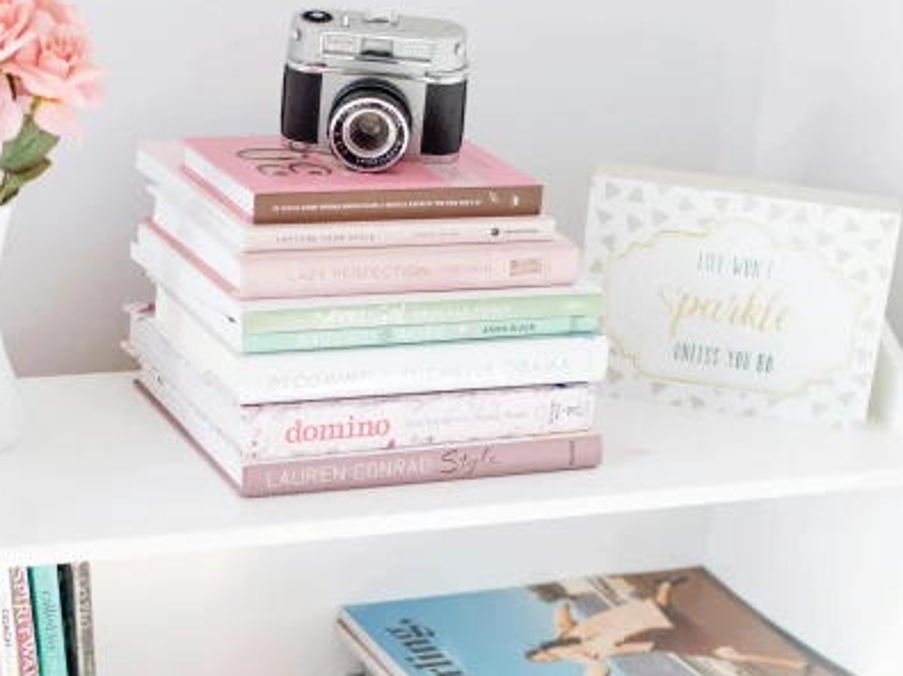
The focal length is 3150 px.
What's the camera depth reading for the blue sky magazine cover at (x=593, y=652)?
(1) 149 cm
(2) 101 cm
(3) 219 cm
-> (3)
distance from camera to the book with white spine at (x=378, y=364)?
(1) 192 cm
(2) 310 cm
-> (1)
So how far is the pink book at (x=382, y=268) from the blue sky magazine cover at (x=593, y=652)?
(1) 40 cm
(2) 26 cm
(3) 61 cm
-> (1)
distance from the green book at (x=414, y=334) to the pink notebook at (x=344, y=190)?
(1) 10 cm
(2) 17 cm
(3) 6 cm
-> (1)
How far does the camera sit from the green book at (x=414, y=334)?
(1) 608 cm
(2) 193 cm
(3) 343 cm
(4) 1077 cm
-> (2)
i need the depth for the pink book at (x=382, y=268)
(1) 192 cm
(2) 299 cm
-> (1)
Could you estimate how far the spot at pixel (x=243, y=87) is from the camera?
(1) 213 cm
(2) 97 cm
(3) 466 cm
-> (1)
